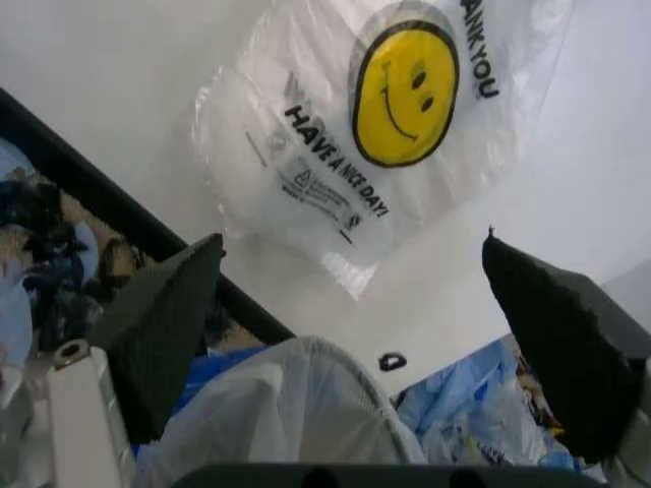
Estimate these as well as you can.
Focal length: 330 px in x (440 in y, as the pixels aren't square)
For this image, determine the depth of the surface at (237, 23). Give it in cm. 32.9
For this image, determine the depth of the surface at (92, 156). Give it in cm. 39.8
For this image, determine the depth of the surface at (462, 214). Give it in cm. 49.3
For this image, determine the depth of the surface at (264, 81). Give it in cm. 30.2
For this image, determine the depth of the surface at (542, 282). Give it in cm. 9.9
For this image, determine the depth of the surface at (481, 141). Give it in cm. 39.9
